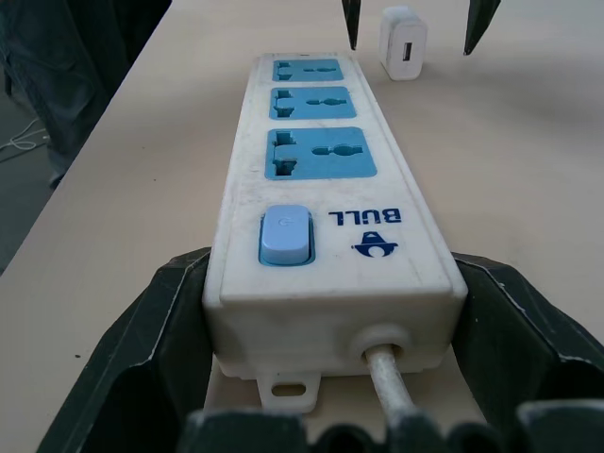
Question: nearer the camera? the spot at (583, 334) or the charger at (400, 46)
Answer: The spot at (583, 334)

Question: Roughly how far is the spot at (216, 334) from the charger at (400, 46) in the actual scene (meters)? A rough figure will do.
Answer: 0.21 metres

Question: how much deeper in the frame is the spot at (383, 29) than the spot at (324, 369)
(Unit: meters) A rough figure will do.
Answer: 0.15 metres

Question: Estimate the camera's range to the blue switch at (285, 235). (Unit: meters) A rough figure will do.
Answer: 0.08 metres

Question: In this picture, how far from the camera is the spot at (216, 334) (meters)? A rough figure will do.
Answer: 0.08 metres

Question: what depth is the spot at (344, 60) at
(Unit: meters) A rough figure will do.
Answer: 0.18 metres

Question: Tell me how much more distant the spot at (154, 40) is than the spot at (433, 311). (Unit: meters) A rough figure will do.
Answer: 0.27 metres

